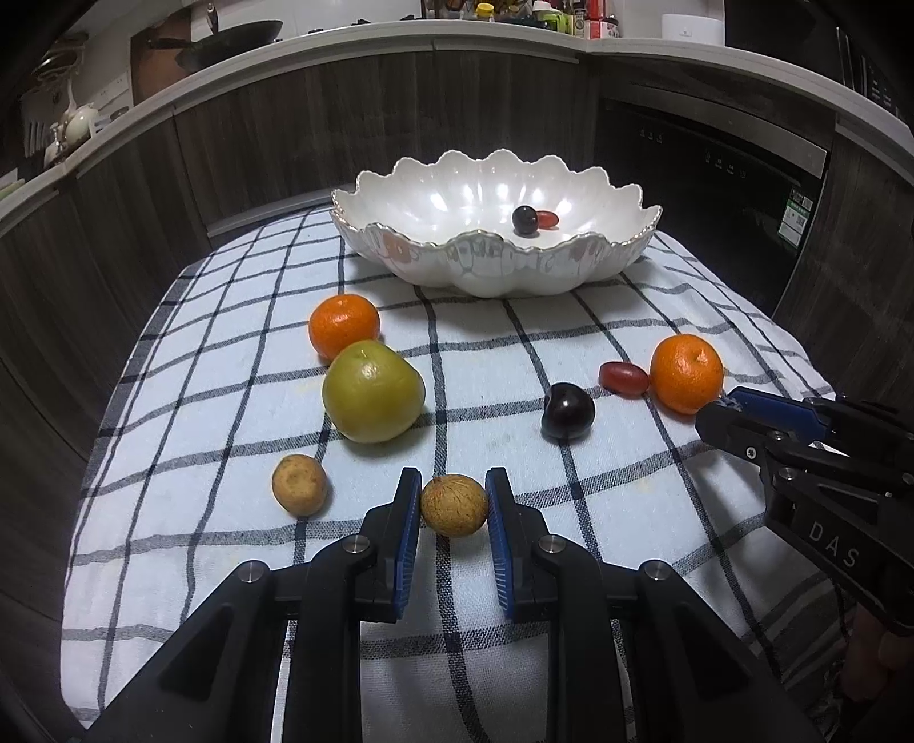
Input: The blue-checked cloth @ 217,393 or the white bowl @ 436,223: which one is farther away from the camera?
Output: white bowl
Input: Does a 18 millimeters opening suffice to grasp the yellow-green fruit @ 372,393 across its width? Reply YES or NO.
Output: NO
